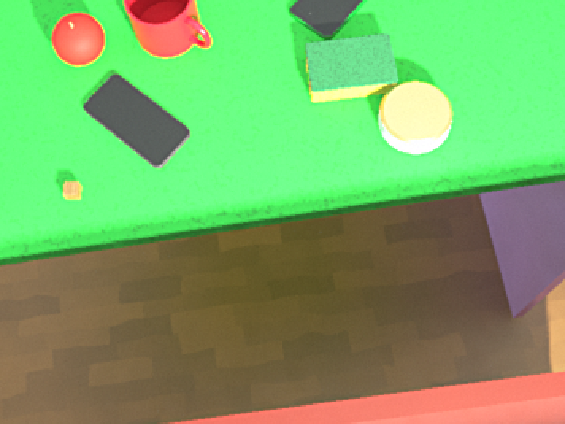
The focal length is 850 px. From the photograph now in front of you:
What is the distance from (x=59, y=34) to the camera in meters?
1.052

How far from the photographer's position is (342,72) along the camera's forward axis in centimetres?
105.3

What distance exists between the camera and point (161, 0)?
1.123 m

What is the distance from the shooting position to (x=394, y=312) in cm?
190.1

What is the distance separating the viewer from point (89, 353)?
1.888m
